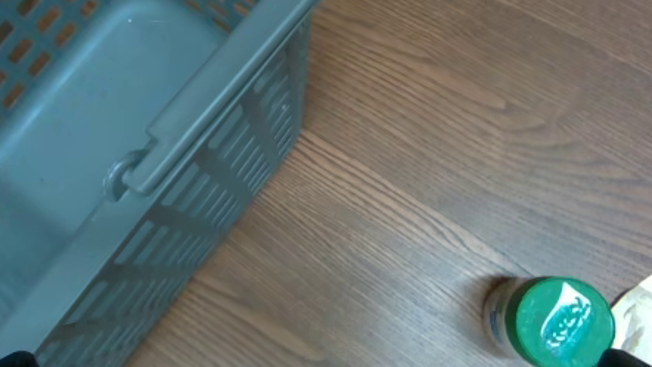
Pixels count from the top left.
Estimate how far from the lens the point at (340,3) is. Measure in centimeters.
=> Roughly 48.4 cm.
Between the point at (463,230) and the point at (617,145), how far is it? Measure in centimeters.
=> 15.8 cm
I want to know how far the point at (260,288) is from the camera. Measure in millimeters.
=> Depth: 424 mm.
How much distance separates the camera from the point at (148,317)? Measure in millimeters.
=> It's roughly 362 mm from the lens.
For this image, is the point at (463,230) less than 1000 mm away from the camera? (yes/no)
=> Yes.
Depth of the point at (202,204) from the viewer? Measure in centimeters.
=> Roughly 29.6 cm from the viewpoint.
